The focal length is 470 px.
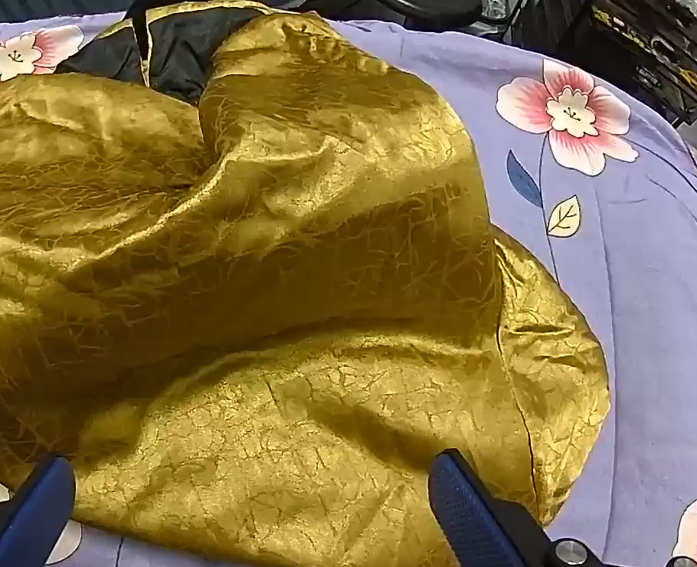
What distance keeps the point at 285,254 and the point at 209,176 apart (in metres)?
0.045

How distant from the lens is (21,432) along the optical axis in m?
0.189

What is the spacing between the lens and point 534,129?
0.449m

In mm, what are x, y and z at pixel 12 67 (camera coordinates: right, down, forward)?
(-365, -263, 397)

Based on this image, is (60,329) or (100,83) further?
(100,83)

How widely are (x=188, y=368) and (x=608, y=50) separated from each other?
36.94 inches

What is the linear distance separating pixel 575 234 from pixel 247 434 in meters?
0.339

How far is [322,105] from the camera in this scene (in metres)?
0.238

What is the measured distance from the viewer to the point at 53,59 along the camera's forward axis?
0.413 m

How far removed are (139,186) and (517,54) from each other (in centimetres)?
41.9

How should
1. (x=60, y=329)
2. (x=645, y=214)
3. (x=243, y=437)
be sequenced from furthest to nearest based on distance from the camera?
(x=645, y=214)
(x=243, y=437)
(x=60, y=329)

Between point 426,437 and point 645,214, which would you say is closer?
point 426,437

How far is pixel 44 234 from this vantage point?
171 mm

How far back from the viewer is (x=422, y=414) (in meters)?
0.249

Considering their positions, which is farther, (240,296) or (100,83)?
(100,83)

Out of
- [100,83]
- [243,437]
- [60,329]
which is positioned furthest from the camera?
[100,83]

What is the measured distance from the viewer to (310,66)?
14.18 inches

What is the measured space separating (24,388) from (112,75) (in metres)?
0.315

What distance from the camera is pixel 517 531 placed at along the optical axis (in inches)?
3.30

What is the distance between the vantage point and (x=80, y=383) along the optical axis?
0.189 m

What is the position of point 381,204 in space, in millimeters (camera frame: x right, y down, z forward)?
(15, -35, 209)

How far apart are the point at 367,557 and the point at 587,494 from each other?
20.1 cm

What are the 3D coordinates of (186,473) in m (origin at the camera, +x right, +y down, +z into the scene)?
(-0.082, 0.099, 0.220)
